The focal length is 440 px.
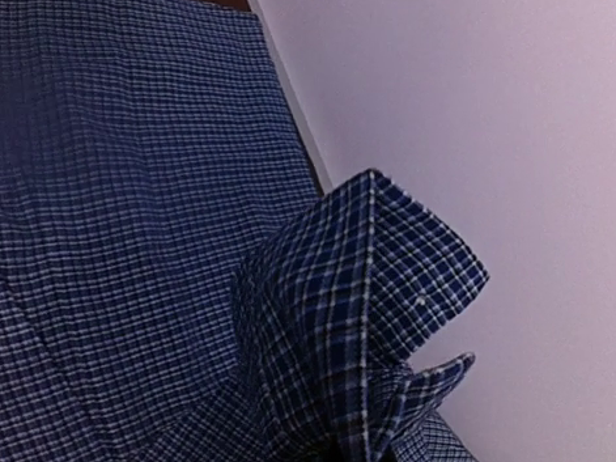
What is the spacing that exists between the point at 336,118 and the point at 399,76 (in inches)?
3.14

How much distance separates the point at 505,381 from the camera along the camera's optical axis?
14.71 inches

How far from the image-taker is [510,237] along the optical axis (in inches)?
13.70

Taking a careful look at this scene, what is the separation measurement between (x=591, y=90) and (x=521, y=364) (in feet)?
0.81

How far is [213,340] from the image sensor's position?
0.28 m

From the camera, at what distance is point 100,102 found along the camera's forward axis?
10.80 inches

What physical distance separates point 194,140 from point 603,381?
1.313 feet

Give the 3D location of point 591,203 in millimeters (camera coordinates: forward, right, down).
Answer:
(299, 222, -20)

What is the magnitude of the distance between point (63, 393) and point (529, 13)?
415mm

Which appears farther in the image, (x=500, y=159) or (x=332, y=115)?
(x=332, y=115)

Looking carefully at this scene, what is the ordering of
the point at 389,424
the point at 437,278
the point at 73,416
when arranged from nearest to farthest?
the point at 389,424 < the point at 437,278 < the point at 73,416

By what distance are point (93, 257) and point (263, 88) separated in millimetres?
228

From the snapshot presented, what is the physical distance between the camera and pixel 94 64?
0.28 m

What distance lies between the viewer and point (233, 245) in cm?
32.3

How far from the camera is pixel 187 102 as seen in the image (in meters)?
0.33

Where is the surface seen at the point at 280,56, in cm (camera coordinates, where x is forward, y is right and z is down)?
(45.7, -3.2, -18.8)

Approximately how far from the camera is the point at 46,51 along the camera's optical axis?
25.3cm

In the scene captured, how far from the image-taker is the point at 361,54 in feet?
1.31

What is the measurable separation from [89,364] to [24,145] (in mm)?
135

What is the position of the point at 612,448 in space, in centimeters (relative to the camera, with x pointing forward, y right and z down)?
(31.5, 28.2, 21.1)

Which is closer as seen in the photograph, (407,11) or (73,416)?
(73,416)

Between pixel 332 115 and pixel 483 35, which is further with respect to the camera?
pixel 332 115

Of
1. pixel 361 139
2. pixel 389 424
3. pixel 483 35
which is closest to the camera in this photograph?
pixel 389 424
